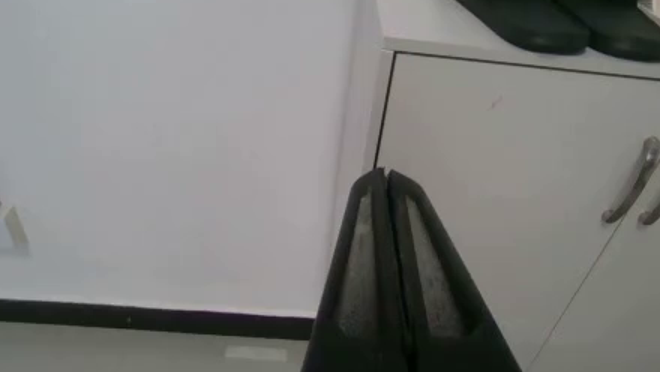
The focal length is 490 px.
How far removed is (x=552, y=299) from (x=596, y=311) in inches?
2.07

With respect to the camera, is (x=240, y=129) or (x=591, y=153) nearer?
(x=591, y=153)

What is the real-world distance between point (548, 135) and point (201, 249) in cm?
52.3

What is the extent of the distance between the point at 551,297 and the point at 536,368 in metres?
0.123

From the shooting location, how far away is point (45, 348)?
30.29 inches

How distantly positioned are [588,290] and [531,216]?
0.402ft

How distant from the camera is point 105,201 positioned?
65.6cm

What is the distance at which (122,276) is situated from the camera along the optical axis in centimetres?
74.1

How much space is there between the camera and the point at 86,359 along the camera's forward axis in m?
0.763

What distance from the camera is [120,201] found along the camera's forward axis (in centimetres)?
65.6

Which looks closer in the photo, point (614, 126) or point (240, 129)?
point (614, 126)

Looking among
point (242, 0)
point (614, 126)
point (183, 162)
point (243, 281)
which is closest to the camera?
point (614, 126)

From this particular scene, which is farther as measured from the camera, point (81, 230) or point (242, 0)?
point (81, 230)

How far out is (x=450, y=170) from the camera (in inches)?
13.36

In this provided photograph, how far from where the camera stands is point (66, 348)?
0.772 meters

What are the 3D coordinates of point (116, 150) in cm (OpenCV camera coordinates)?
(-26.5, -4.3, 61.1)

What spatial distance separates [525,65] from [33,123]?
55.7cm

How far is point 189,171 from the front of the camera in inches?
24.74

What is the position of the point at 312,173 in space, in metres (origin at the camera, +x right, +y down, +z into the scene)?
(-0.023, -0.016, 0.628)

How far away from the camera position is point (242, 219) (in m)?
0.675

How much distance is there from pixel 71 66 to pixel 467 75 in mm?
451

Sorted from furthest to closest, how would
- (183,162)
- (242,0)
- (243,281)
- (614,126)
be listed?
1. (243,281)
2. (183,162)
3. (242,0)
4. (614,126)

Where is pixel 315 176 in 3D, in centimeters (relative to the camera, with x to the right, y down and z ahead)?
(-1.9, -1.2, 63.1)
